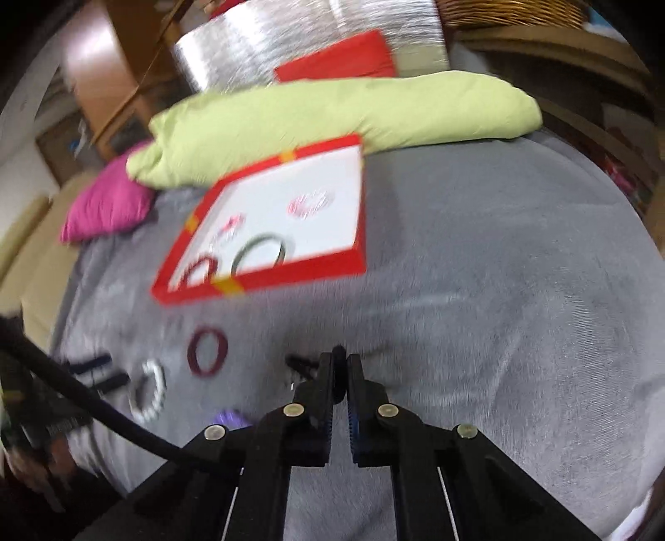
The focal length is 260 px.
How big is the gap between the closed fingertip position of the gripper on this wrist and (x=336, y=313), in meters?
0.059

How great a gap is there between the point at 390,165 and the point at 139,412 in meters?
0.416

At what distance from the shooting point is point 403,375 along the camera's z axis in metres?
0.143

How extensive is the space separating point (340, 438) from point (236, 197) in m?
0.373

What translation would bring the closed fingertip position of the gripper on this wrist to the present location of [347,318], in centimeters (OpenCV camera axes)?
(0.6, -1.9, 4.9)

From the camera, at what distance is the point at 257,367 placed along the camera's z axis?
0.176 m

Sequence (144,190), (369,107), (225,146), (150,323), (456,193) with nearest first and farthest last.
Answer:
1. (456,193)
2. (150,323)
3. (369,107)
4. (225,146)
5. (144,190)

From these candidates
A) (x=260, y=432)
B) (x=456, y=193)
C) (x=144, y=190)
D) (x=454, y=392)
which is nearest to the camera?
(x=260, y=432)

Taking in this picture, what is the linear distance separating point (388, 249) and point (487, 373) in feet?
0.411

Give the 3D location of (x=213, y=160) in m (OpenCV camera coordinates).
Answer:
(-0.226, -0.244, 0.383)

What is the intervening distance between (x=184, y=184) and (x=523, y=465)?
677mm

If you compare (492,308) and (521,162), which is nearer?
(492,308)

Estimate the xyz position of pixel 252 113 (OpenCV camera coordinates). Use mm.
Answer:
(-143, -302, 335)

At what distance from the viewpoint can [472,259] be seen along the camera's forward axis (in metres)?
0.177

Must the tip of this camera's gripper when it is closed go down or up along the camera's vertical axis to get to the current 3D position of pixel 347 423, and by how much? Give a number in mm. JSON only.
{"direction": "down", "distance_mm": 39}

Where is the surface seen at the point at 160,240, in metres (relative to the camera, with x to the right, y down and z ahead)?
(-0.353, -0.105, 0.413)

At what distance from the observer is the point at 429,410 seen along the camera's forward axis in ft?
0.411

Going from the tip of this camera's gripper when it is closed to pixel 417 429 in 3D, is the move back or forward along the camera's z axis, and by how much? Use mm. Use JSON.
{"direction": "back", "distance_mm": 63}

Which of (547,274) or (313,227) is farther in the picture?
(313,227)

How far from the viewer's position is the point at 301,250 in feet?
0.762

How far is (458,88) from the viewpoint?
0.255 m

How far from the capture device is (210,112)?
1.162 feet

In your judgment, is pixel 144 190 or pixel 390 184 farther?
pixel 144 190

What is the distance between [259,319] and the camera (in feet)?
0.662

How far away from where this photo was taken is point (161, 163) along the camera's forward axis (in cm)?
40.6

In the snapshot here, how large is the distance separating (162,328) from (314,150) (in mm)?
332

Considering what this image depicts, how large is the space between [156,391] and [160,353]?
4.6 cm
